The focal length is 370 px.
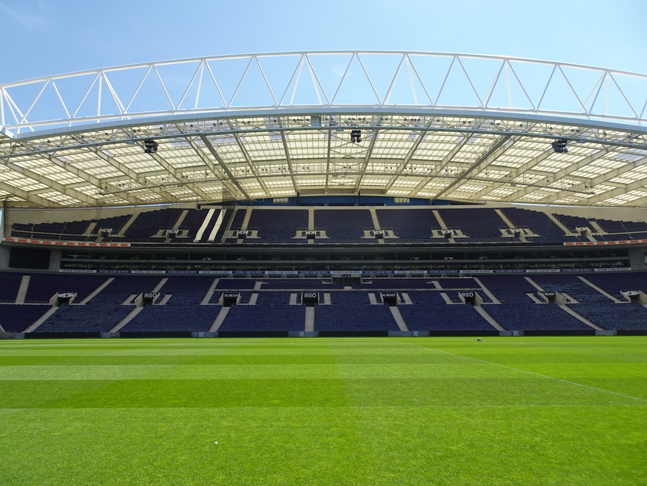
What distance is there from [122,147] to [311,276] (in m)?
26.6

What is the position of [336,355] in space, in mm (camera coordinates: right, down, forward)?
(565, 4916, 16125)

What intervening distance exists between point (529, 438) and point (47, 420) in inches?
312

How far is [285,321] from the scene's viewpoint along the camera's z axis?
120 feet

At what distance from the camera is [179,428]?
5.98 m

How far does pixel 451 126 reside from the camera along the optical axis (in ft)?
90.2

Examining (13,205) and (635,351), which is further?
(13,205)

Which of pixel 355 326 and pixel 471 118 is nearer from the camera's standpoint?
pixel 471 118

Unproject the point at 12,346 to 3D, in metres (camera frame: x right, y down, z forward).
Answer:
(-18.74, 6.22, 22.28)

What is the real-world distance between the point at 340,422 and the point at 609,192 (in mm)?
50031

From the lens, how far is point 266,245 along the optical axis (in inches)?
1853

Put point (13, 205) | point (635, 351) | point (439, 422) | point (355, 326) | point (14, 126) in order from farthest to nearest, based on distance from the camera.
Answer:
1. point (13, 205)
2. point (355, 326)
3. point (14, 126)
4. point (635, 351)
5. point (439, 422)

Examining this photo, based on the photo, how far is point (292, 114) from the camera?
26.1 meters

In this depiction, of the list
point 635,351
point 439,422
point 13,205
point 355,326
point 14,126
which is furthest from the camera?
point 13,205

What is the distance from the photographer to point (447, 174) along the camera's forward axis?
3941cm

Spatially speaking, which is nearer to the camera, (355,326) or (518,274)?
(355,326)

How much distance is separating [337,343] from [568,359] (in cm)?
1273

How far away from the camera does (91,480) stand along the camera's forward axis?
4.25 metres

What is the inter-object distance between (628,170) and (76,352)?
46.2 meters

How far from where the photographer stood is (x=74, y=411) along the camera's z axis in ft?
23.4

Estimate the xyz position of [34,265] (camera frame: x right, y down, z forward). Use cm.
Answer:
(-3453, 268, 4419)

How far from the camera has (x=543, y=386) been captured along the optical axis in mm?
8820

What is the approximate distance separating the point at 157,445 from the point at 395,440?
3392 millimetres
